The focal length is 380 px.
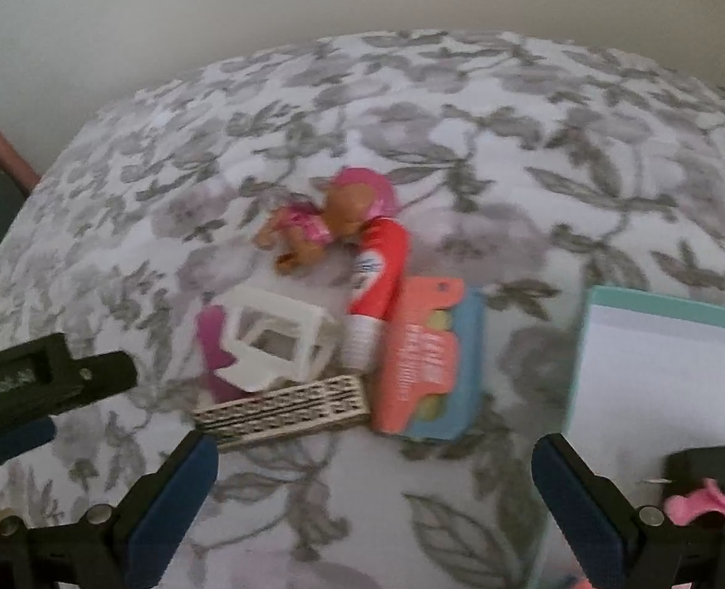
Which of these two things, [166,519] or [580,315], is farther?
[580,315]

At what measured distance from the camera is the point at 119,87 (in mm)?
557

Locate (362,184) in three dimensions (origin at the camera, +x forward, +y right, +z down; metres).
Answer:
(0.184, 0.000, -0.055)

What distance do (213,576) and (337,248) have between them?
19.1cm

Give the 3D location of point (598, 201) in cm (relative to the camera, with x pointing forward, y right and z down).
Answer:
(18.2, 13.4, -5.6)

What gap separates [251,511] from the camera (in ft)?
0.501

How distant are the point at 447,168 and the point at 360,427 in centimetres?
15.7

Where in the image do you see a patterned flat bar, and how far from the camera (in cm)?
(283,411), 15.3 cm

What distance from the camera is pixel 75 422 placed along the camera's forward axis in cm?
20.8

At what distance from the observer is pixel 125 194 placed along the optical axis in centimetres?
33.2

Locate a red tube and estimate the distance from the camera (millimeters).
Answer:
[379,284], 172 millimeters

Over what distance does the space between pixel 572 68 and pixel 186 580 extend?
0.458 m

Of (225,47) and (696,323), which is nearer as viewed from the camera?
(696,323)

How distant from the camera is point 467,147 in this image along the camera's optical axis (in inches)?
8.70

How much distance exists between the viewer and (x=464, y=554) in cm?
12.3

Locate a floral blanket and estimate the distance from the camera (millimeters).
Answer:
(488,149), 217 millimeters

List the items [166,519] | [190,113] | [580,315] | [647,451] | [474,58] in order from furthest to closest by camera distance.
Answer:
[190,113], [474,58], [580,315], [647,451], [166,519]

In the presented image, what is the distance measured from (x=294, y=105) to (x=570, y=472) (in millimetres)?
339

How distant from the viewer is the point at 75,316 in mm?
261

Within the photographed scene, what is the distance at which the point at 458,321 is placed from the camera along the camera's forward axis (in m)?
0.154
